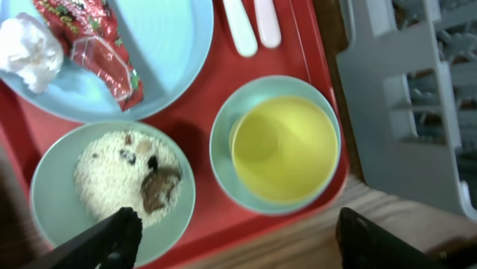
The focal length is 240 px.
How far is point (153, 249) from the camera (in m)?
0.208
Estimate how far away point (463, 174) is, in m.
0.254
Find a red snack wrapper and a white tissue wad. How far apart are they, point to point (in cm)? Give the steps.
Red snack wrapper: pixel (80, 19), depth ≈ 20.3 cm
White tissue wad: pixel (30, 47), depth ≈ 17.4 cm
Difference in the image plane ≈ 3.8 cm
Depth difference = 20.3 − 17.4 = 2.9 cm
Straight-line distance = √(difference in the image plane² + depth difference²) = √(3.8² + 2.9²) = 4.8 cm
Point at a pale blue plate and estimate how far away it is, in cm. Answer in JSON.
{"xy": [166, 26], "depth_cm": 22.4}
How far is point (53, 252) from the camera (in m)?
0.061
